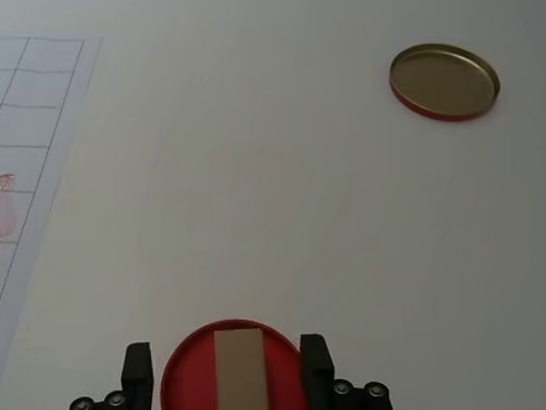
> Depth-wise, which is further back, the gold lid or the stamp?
The gold lid
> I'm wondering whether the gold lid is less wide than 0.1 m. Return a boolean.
True
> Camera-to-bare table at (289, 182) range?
0.269 m
